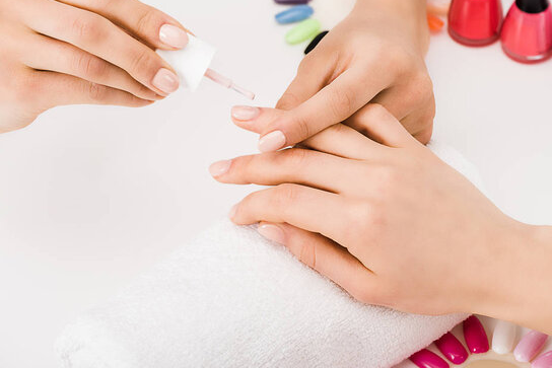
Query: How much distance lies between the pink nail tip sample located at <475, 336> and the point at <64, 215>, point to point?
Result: ~28.9 cm
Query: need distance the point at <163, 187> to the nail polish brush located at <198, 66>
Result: ~15.7 cm
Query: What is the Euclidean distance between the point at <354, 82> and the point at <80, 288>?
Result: ~22.2 cm
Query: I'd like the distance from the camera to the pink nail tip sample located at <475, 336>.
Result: ~69.2 cm
